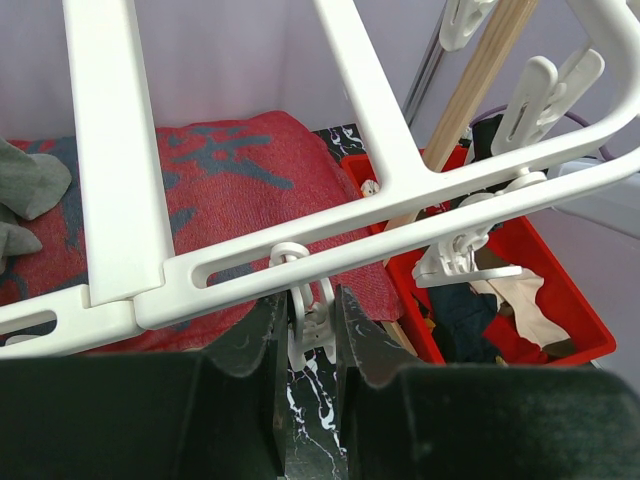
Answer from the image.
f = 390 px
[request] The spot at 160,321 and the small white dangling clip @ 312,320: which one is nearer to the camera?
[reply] The spot at 160,321 sits closer.
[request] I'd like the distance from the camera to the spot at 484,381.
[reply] The camera is 0.033 meters from the spot at 484,381.
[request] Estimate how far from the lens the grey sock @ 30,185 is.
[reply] That's 0.396 meters.
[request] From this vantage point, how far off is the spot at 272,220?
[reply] 0.482 meters, roughly.
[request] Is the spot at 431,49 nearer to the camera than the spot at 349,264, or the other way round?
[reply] Looks like the spot at 349,264.
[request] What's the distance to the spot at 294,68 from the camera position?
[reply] Depth: 0.683 meters.
